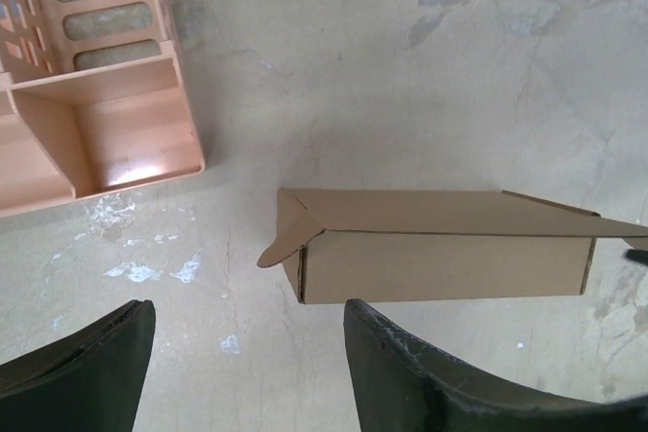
Relative to the end effector, the organiser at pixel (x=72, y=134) falls on the left.
Relative to the jaws, the side-to-side position of the box at pixel (x=370, y=246) is 6 cm to the right.
Projected onto the approach axis, the distance from the fingertips to the box at pixel (x=370, y=246) comes to 7 cm.
